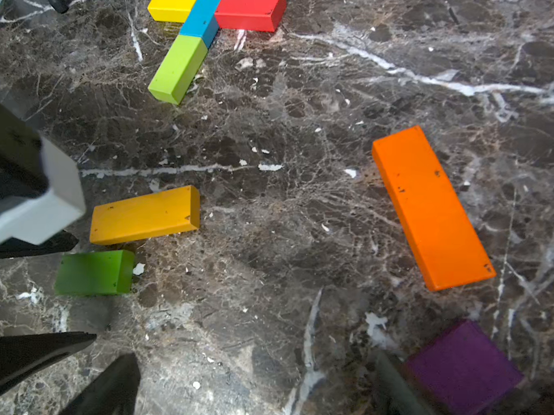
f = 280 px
### What's your best estimate of how long the green block seen at (172, 79) is, in centimeters? Digits only.
6.4

### Tell me how far into the scene the green block seen at (172, 79) sits, measured from the camera. Measure in centimeters. Digits only.
24.9

### From the camera, how far is the red block seen at (249, 9), in centimeters? Digits only.
24.7

### Check whether the width of the green block seen at (172, 79) is under 8 centimeters.
yes

### Distance of the yellow block seen at (164, 213) from the lens, in centimeters? Digits only.
20.6

### Teleop here, how wide is the yellow block seen at (164, 213) so I can set the jaws, in centimeters? Digits only.
3.2

